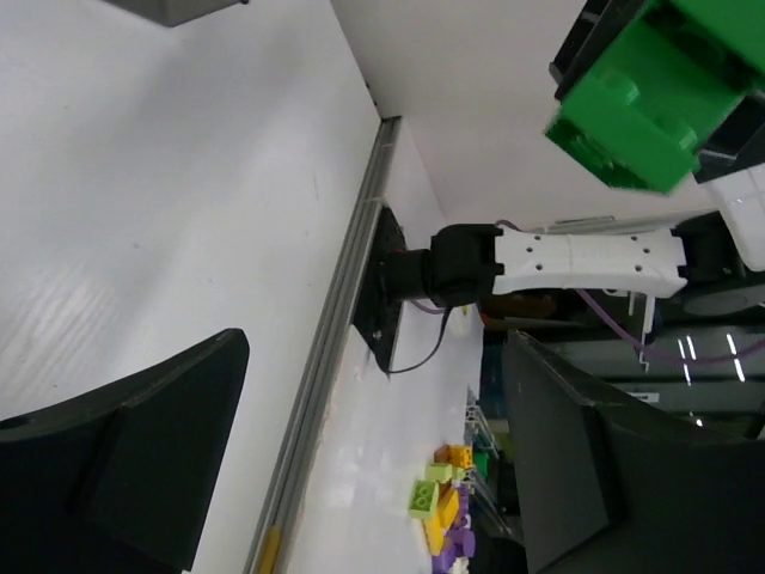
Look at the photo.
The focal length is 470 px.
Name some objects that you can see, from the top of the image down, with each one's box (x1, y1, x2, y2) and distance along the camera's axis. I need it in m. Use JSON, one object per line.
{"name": "orange toy brick", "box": [434, 445, 449, 463], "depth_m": 0.763}
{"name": "yellow toy brick", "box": [448, 446, 473, 470], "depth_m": 0.764}
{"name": "light green toy brick", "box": [426, 463, 453, 483], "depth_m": 0.702}
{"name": "yellow toy brick", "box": [436, 488, 459, 530], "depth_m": 0.716}
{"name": "yellow toy brick", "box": [422, 514, 445, 556], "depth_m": 0.677}
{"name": "purple toy brick", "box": [447, 530, 476, 558], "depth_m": 0.758}

